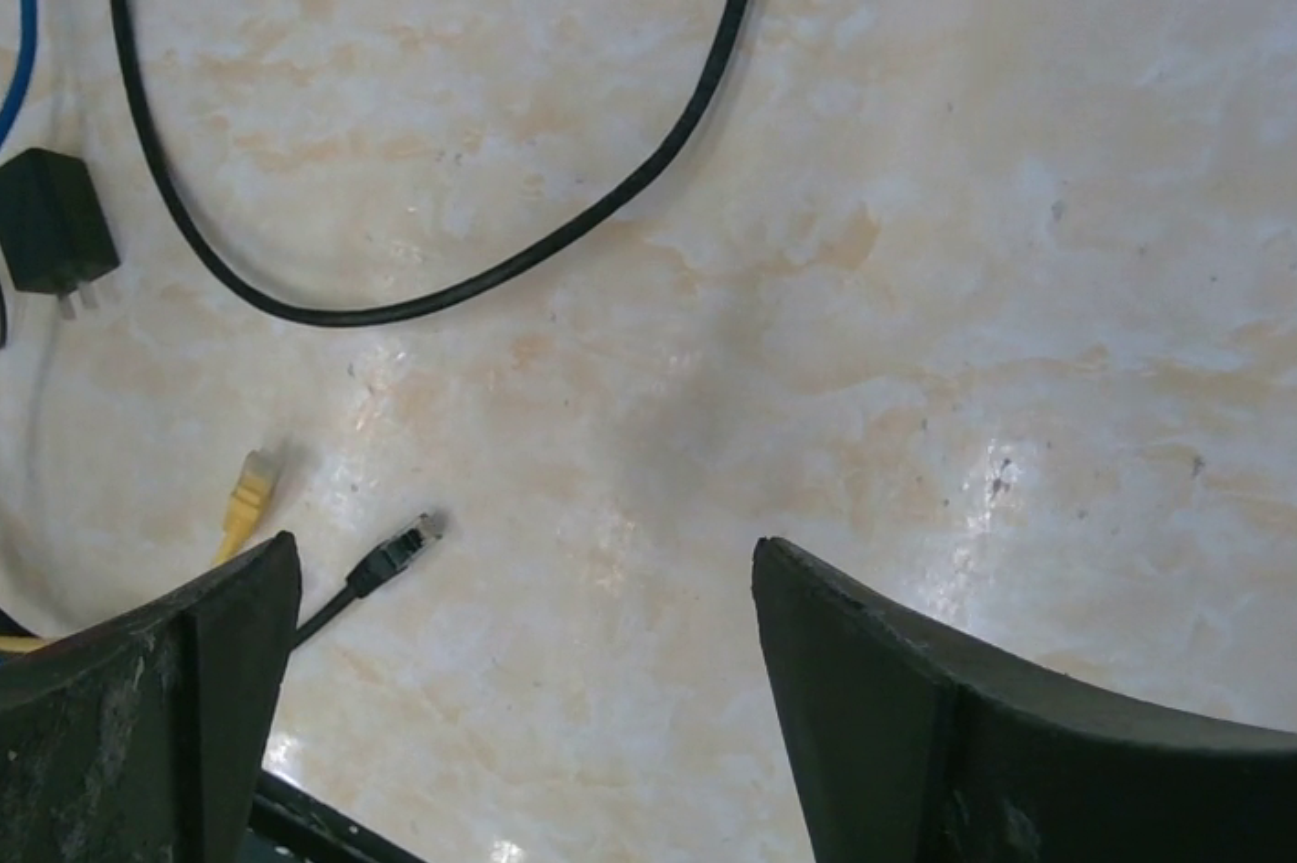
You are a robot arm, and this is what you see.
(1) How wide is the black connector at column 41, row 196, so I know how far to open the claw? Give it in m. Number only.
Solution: 0.040
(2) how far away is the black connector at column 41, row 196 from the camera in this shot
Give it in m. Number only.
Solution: 0.311
